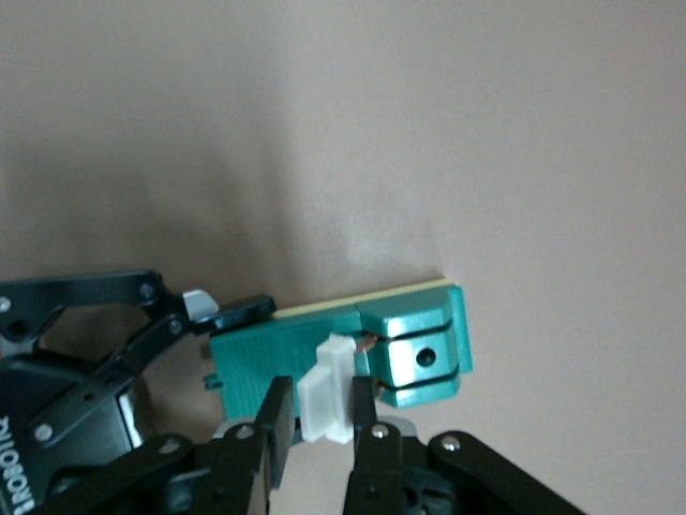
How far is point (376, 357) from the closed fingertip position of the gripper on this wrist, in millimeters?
33

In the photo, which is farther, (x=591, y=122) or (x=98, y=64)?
(x=591, y=122)

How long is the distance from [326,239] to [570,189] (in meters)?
0.137

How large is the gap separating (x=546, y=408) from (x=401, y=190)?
0.149 metres

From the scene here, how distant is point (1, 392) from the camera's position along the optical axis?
150mm

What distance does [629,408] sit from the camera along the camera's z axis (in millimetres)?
241

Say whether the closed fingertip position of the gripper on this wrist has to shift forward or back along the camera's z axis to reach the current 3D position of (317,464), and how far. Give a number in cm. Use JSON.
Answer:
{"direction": "forward", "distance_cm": 5.6}

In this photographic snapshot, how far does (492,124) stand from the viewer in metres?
0.218

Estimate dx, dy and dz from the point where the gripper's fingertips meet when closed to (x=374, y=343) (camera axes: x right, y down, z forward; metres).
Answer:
(0.023, -0.024, 0.013)

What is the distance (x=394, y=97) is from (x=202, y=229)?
4.61 inches

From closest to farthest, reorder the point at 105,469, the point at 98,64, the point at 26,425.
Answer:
the point at 105,469 < the point at 26,425 < the point at 98,64

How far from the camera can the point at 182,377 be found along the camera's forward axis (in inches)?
8.08

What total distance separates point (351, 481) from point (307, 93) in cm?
17.4

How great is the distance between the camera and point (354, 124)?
208mm

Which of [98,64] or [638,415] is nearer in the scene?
[98,64]

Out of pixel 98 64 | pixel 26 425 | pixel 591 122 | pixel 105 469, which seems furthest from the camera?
pixel 591 122

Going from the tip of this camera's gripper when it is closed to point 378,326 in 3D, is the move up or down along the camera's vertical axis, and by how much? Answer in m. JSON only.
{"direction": "up", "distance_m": 0.032}

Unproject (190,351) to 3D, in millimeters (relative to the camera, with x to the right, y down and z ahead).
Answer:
(-77, 46, 205)

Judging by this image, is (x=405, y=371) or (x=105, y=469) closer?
(x=105, y=469)

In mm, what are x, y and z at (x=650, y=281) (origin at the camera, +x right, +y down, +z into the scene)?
(175, 13, 236)

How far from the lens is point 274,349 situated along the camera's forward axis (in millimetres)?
181

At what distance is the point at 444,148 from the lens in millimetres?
215

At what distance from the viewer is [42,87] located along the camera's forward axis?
18.9 cm

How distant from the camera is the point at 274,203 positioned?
206mm

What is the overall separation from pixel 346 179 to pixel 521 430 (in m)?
0.171

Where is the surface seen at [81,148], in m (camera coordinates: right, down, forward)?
(-0.124, -0.052, 0.193)

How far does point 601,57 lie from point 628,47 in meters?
0.017
